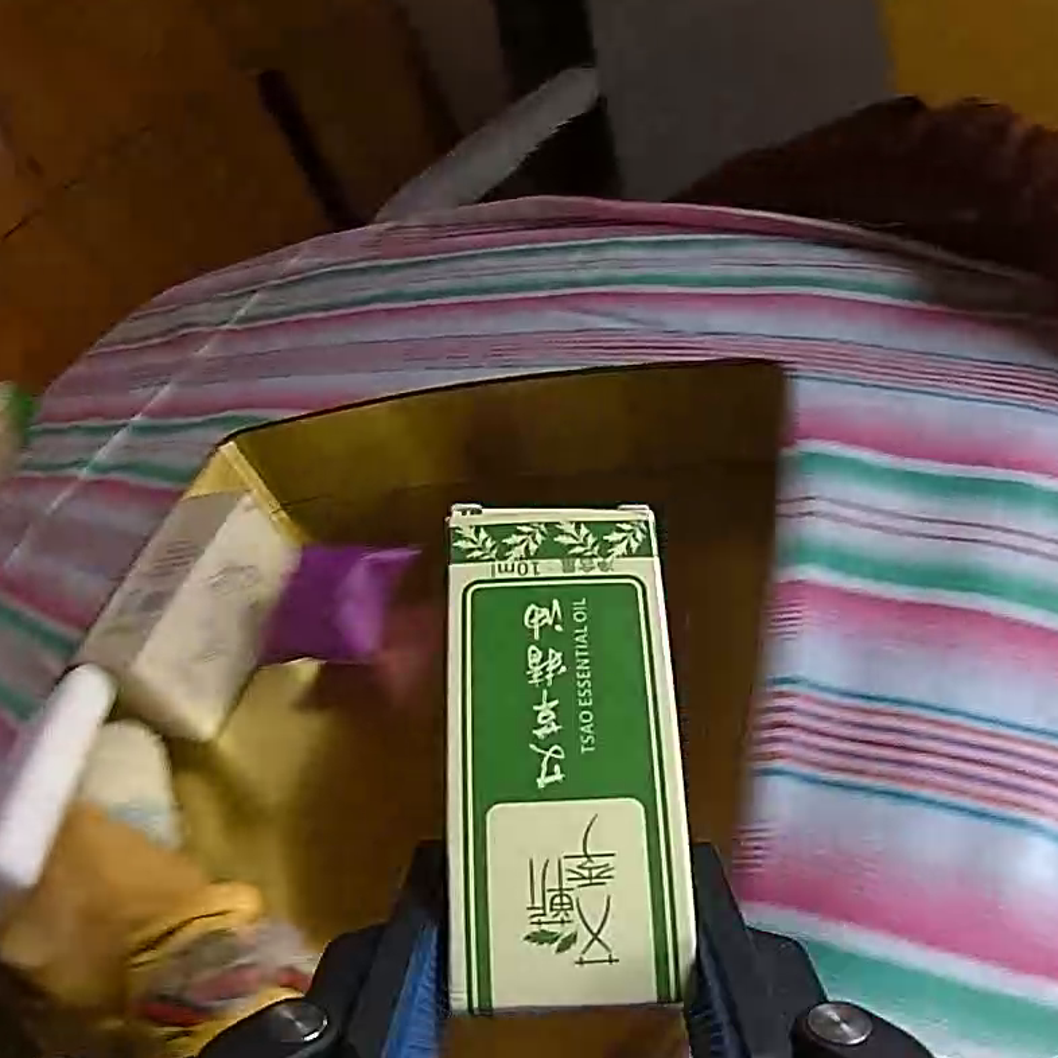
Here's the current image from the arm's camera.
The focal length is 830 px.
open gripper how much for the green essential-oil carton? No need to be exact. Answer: Approx. 0.03 meters
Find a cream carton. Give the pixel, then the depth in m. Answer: <193, 621>, 0.31 meters
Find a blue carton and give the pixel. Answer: No blue carton in view, so I can't say.
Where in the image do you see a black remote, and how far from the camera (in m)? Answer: I don't see a black remote.
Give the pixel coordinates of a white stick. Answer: <31, 802>
